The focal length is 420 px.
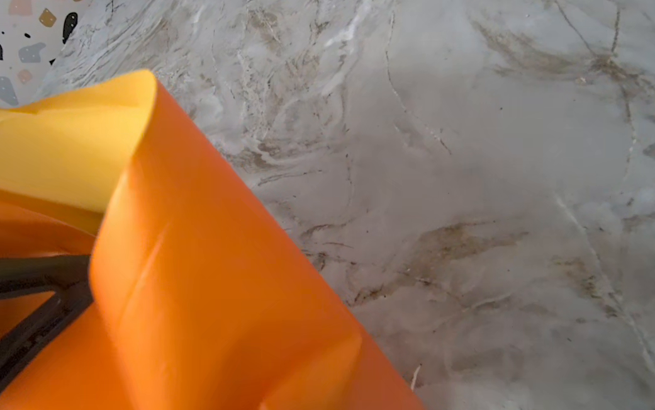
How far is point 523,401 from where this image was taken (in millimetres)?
193

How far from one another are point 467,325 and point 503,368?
0.98 inches

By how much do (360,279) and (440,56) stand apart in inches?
5.96

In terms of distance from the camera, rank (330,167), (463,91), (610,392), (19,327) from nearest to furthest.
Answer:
1. (19,327)
2. (610,392)
3. (463,91)
4. (330,167)

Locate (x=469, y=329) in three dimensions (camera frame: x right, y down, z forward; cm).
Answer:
(7.2, 6.0, 21.6)

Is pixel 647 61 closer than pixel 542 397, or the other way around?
pixel 542 397

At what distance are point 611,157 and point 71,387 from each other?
0.260 metres

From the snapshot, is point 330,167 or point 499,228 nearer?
point 499,228

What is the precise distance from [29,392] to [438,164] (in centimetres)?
22.6

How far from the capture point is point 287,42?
0.373 meters

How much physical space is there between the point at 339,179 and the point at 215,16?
0.834ft

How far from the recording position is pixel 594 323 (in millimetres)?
195

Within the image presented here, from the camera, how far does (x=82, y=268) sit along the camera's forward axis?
0.475 ft

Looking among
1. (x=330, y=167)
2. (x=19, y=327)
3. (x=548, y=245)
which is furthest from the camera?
(x=330, y=167)

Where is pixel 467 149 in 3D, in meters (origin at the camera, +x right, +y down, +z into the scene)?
(0.083, -0.030, 0.258)

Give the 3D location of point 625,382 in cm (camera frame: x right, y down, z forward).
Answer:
(12.7, 7.1, 18.1)

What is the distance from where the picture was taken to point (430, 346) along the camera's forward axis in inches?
8.67

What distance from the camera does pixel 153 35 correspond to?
19.07 inches

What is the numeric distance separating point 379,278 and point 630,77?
167 millimetres

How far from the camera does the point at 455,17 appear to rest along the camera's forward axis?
0.303 meters

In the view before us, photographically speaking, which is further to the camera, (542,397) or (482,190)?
(482,190)

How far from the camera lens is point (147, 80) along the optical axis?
123 millimetres

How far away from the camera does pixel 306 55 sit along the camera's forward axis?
1.165 ft
